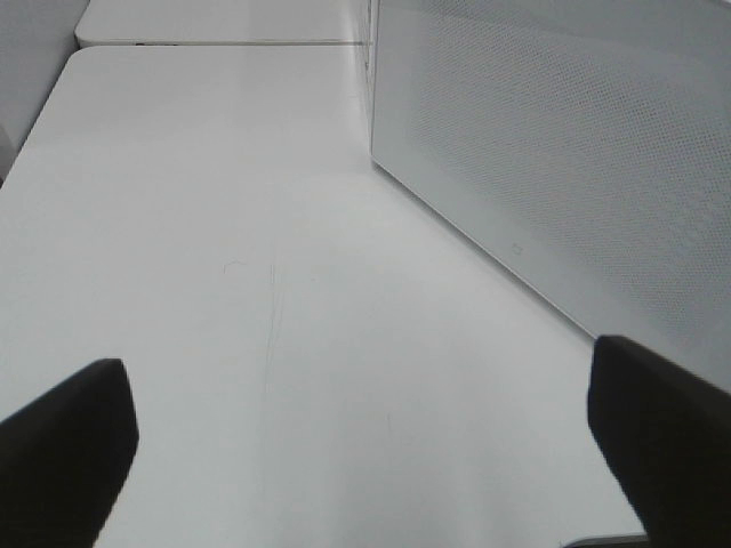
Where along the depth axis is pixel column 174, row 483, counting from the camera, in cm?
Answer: 34.8 cm
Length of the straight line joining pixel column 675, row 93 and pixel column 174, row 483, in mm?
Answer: 360 mm
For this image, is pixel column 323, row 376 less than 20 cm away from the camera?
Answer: No
